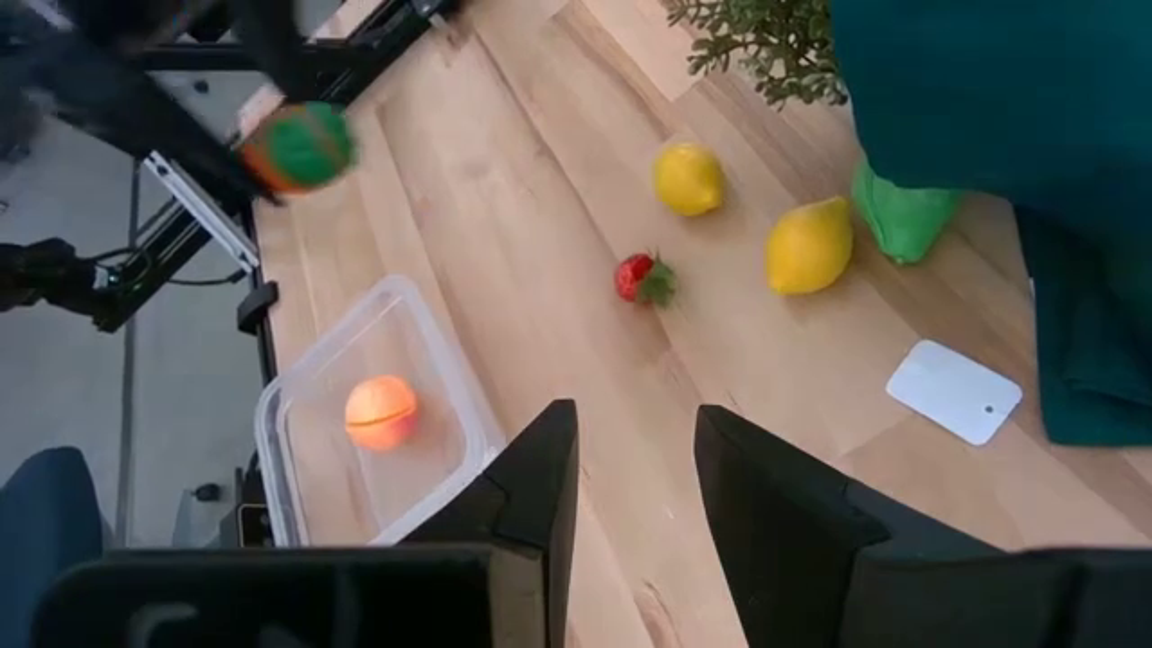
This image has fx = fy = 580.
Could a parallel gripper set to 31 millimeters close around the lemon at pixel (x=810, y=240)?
no
